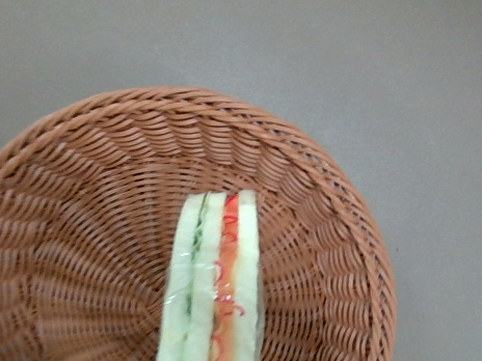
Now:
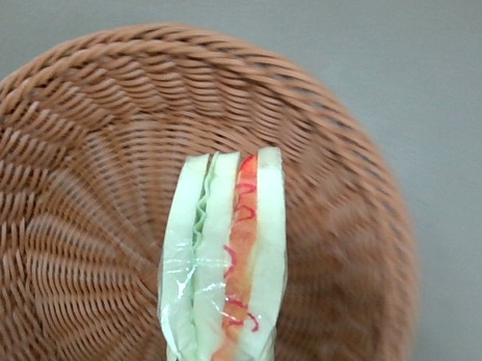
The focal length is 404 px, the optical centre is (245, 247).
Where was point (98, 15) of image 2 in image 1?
[118, 62]
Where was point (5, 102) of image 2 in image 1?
[37, 142]
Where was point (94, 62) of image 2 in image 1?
[124, 114]
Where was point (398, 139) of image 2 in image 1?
[378, 194]
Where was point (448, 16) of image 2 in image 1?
[422, 97]
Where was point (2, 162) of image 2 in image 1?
[23, 194]
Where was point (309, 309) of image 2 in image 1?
[296, 338]
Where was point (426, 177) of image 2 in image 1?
[399, 228]
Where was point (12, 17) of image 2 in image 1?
[35, 56]
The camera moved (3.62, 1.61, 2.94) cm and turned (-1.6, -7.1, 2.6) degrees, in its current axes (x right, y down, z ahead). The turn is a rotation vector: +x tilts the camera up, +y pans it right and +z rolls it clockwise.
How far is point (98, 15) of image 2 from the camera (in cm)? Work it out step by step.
In image 1: (118, 62)
Lens distortion: small
Without the rotation = (118, 62) rotated by (1.6, 7.1, -2.6) degrees = (162, 59)
Disparity in x = 162 - 98 = 64 px
Pixels from centre = 162 - 245 = -83 px
Depth = (focal length · move right - pixels from centre · move ahead) / disparity = (404 · 3.62 - (-83) · 2.94) / 64 = (1462.48 - (-244.02)) / 64 = 1706.5 / 64 = 26.7 cm
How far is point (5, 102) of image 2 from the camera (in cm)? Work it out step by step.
In image 1: (37, 142)
Lens distortion: small
Without the rotation = (37, 142) rotated by (1.6, 7.1, -2.6) degrees = (91, 144)
Disparity in x = 91 - 5 = 86 px
Pixels from centre = 91 - 245 = -154 px
Depth = (focal length · move right - pixels from centre · move ahead) / disparity = (404 · 3.62 - (-154) · 2.94) / 86 = (1462.48 - (-452.76)) / 86 = 1915.24 / 86 = 22.3 cm
